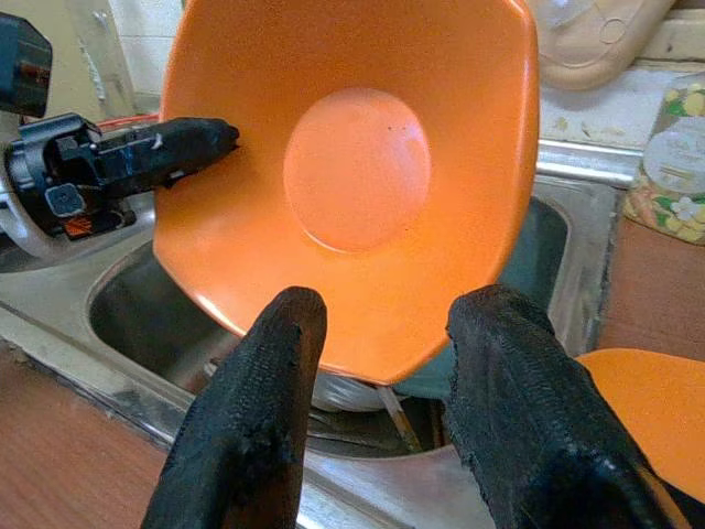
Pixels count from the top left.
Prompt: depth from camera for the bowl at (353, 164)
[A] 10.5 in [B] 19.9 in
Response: [A] 10.5 in

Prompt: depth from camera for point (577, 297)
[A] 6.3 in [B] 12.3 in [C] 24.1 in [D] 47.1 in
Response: [B] 12.3 in

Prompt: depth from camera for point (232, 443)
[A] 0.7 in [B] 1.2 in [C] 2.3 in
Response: [C] 2.3 in

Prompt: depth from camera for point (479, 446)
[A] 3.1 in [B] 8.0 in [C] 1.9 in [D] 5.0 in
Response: [A] 3.1 in

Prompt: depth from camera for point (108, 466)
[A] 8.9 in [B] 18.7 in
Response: [A] 8.9 in

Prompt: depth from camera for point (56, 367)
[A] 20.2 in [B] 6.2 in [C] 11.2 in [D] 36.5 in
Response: [C] 11.2 in

